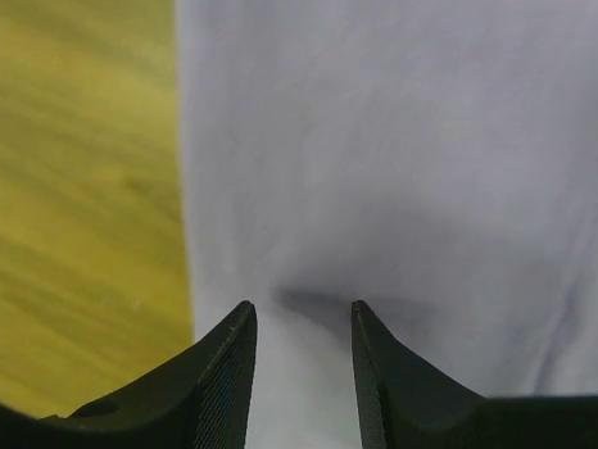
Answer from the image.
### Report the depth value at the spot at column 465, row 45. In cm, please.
I'd estimate 12.0 centimetres.

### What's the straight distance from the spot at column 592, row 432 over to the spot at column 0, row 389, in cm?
About 26.5 centimetres apart.

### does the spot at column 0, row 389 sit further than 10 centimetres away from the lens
Yes.

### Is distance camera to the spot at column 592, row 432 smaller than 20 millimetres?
No.

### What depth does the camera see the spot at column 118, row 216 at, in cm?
Approximately 17.3 centimetres.

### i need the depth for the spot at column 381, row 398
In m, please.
0.080 metres, roughly.

